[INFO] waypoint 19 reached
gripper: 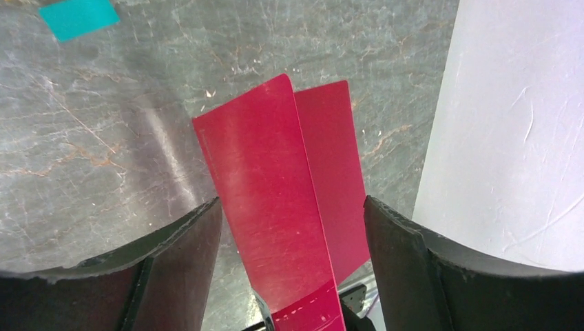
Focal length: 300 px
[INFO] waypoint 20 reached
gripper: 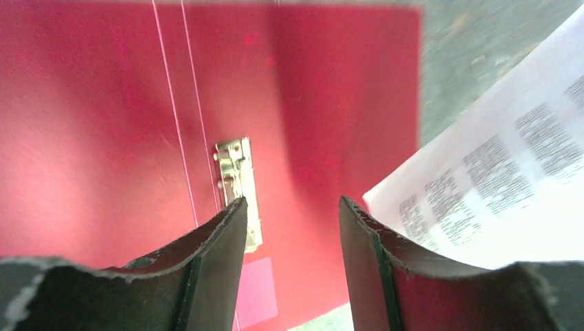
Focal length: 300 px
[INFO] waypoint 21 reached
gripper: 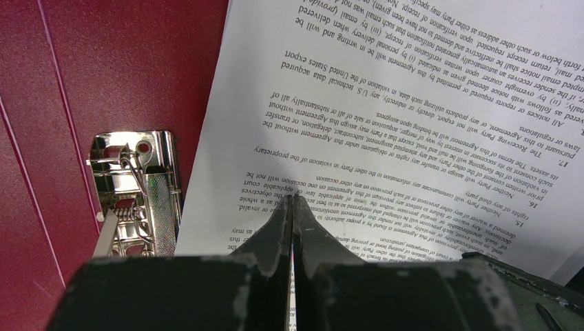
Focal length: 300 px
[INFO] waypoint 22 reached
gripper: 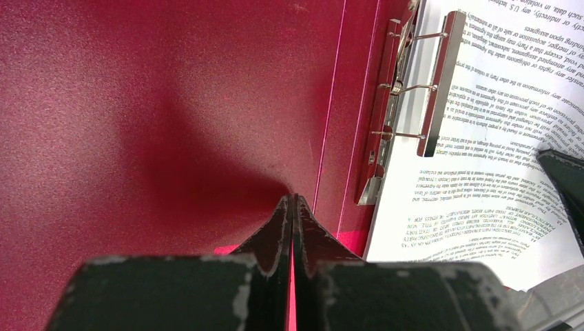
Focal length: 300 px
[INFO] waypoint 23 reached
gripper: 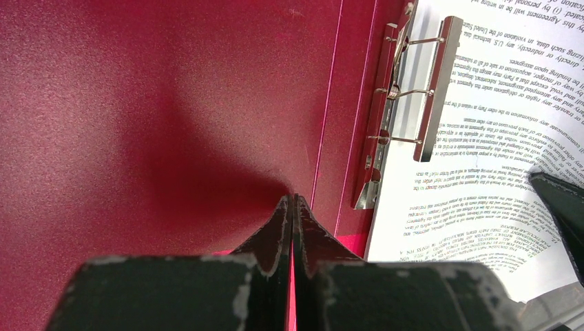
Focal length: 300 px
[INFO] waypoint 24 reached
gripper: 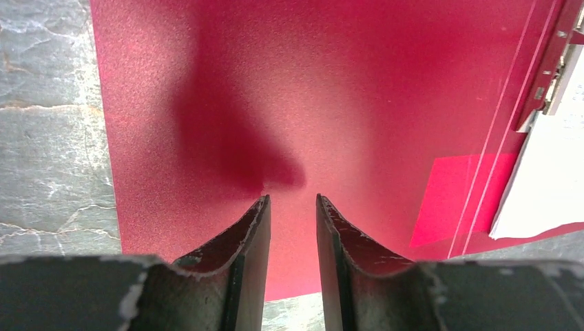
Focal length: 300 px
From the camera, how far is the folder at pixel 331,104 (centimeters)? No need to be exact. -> 16cm
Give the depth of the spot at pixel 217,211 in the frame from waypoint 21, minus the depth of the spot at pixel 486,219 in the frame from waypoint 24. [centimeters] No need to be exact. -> -11cm
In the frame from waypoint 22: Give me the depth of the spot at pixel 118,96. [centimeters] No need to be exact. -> 11cm
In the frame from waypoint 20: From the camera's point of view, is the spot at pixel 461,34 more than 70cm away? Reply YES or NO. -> NO
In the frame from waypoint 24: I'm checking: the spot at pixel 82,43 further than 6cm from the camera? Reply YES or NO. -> YES
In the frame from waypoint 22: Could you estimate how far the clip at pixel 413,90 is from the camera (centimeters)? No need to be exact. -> 16cm
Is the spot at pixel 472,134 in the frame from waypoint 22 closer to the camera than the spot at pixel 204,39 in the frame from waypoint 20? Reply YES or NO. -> YES
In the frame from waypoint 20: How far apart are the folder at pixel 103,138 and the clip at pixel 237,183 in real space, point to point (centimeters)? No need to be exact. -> 11cm
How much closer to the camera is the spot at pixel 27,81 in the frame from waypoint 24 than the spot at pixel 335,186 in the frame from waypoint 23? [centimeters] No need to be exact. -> 5cm
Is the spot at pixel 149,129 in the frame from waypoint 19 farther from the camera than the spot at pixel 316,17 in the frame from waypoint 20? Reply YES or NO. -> YES
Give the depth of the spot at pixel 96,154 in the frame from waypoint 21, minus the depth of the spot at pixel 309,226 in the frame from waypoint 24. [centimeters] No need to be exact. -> -7cm
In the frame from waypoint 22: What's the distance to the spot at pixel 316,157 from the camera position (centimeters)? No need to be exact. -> 15cm
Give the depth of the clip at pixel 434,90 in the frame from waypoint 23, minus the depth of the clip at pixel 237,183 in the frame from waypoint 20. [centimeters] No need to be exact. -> -12cm
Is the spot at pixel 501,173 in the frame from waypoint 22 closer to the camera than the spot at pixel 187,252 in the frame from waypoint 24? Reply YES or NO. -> NO
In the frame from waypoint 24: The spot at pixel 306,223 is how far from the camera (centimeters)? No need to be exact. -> 18cm
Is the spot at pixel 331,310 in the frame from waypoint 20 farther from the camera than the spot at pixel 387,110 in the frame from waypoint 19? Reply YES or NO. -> NO
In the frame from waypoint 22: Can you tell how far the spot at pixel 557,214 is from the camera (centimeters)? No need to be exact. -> 25cm
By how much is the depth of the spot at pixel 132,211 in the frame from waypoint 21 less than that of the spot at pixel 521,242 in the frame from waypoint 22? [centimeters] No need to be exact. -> 13cm
